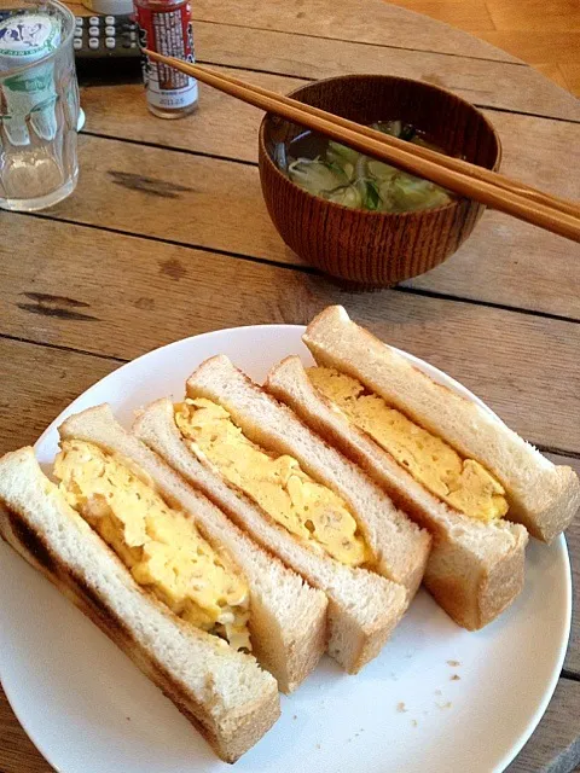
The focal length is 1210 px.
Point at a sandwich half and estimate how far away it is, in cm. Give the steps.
Pixel: (190, 547)
Opposite edges: (59, 429), (315, 663)
Size in the image = √((315 - 59)² + (663 - 429)²) = 347 px
Actual size ≈ 11.7 cm
Depth = focal length × actual size / size in the image = 1210 × 11.7 / 347 = 40.8 cm
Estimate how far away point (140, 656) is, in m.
0.389
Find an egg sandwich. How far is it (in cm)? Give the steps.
Pixel: (295, 501)
Opposite edges: (186, 385), (401, 612)
Size in the image = √((401 - 186)² + (612 - 385)²) = 313 px
Actual size ≈ 11.0 cm
Depth = focal length × actual size / size in the image = 1210 × 11.0 / 313 = 42.5 cm
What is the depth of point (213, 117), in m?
0.607
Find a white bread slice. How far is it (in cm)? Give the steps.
Pixel: (262, 574)
Opposite edges: (96, 407), (318, 658)
Size in the image = √((318 - 96)² + (658 - 407)²) = 335 px
Actual size ≈ 11.1 cm
Depth = focal length × actual size / size in the image = 1210 × 11.1 / 335 = 40.1 cm
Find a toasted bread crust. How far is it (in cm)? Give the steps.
Pixel: (459, 540)
Opposite edges: (276, 366), (510, 600)
Size in the image = √((510 - 276)² + (600 - 366)²) = 331 px
Actual size ≈ 11.3 cm
Depth = focal length × actual size / size in the image = 1210 × 11.3 / 331 = 41.3 cm
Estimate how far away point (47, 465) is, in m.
0.433
